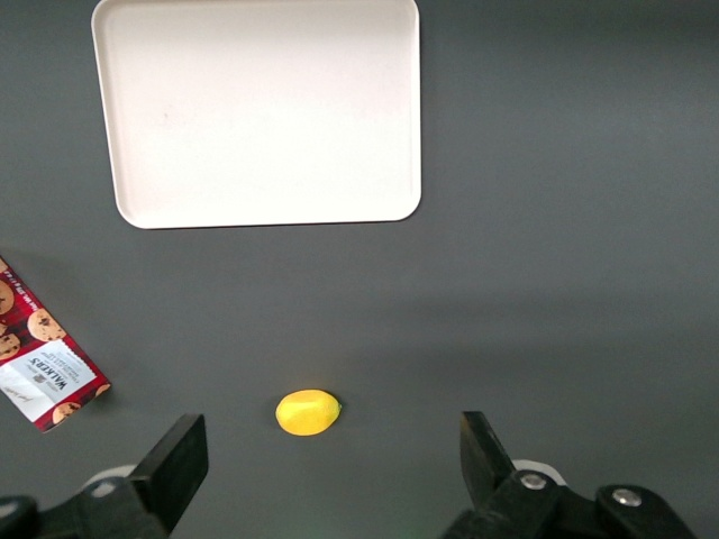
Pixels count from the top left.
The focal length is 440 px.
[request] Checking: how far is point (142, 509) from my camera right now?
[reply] 9.2cm from the camera.
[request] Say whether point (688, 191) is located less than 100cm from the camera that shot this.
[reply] yes
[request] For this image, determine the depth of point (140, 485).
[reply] The camera is 11.1cm from point (140, 485).
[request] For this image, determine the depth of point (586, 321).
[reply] The camera is 57.6cm from point (586, 321).
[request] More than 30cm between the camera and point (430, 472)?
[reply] yes
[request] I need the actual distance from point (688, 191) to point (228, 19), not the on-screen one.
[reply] My estimate is 59.8cm.
